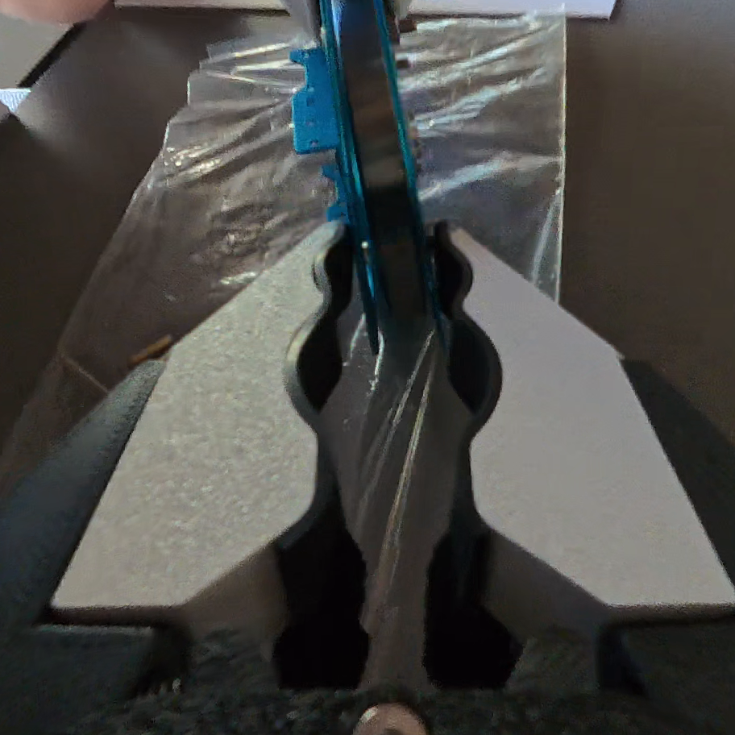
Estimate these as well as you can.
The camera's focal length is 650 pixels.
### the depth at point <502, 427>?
The camera depth at point <502, 427> is 8.4 cm.

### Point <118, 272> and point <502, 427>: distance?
The distance of point <118, 272> from point <502, 427> is about 20.7 cm.

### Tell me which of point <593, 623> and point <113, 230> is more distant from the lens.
Of point <593, 623> and point <113, 230>, the more distant from the viewpoint is point <113, 230>.

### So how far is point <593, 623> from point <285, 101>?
Taking depth into account, point <593, 623> and point <285, 101> are 27.1 cm apart.

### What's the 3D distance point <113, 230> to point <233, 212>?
In the real scene, point <113, 230> and point <233, 212> are separated by 5.3 cm, point to point.

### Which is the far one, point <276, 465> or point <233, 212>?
Comparing point <233, 212> and point <276, 465>, the more distant object is point <233, 212>.

